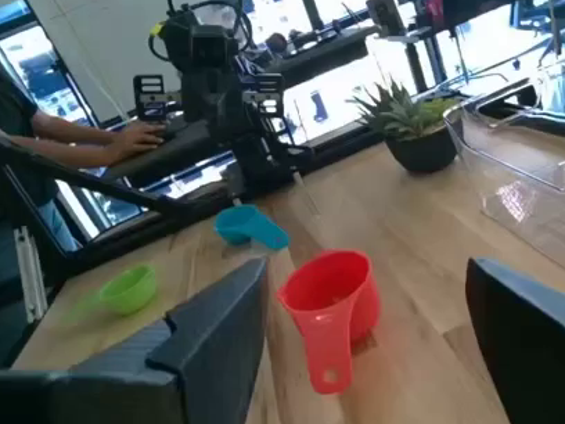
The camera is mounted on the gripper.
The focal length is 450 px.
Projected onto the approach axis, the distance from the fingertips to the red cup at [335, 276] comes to 25.2 centimetres.
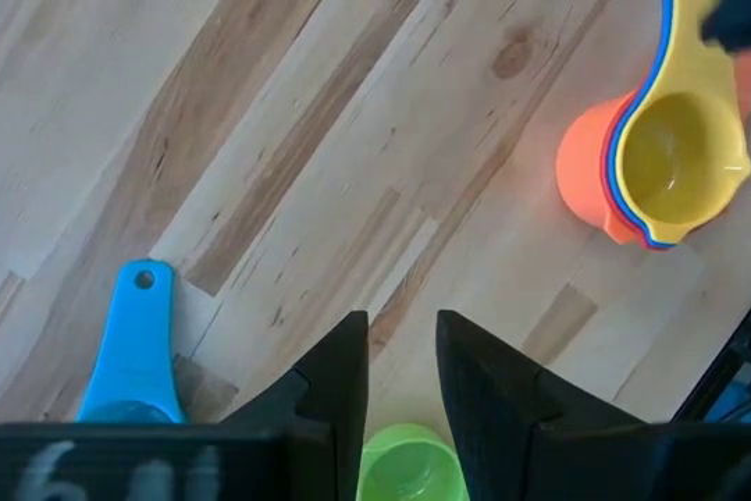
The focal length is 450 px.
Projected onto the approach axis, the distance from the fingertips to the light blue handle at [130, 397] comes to 10.1 centimetres.
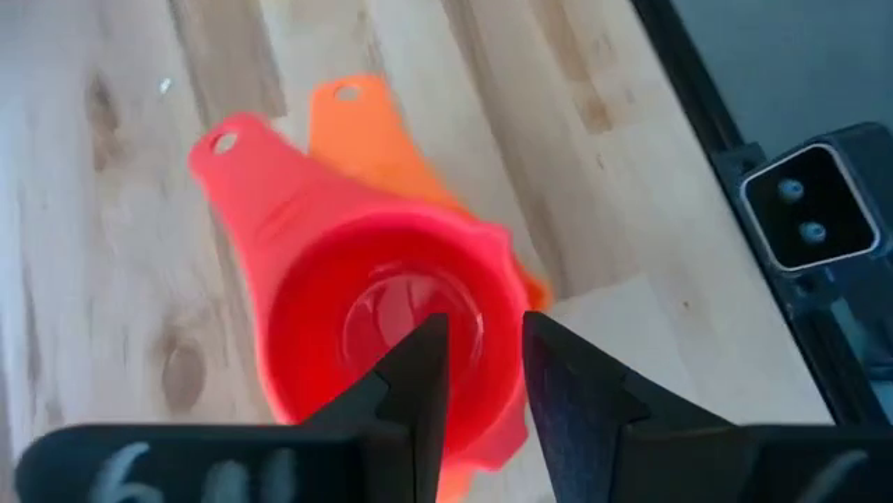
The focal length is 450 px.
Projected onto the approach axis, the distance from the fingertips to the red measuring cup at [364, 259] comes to 5.0 centimetres.
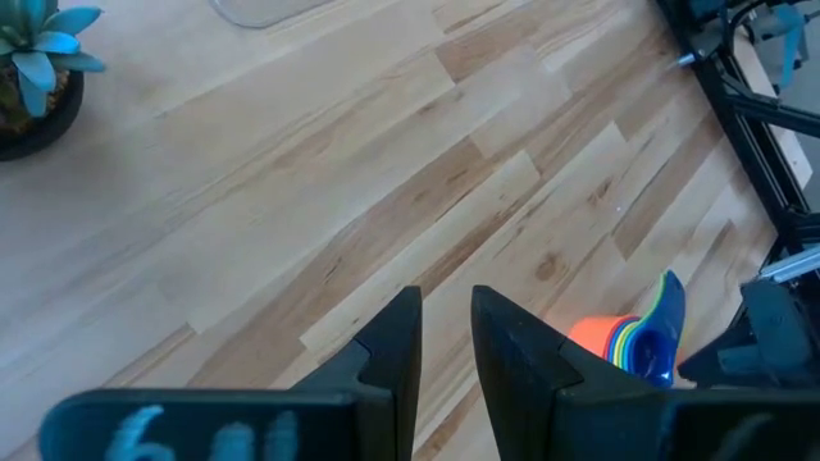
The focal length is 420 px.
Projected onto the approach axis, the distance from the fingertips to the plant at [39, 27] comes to 10.5 centimetres.
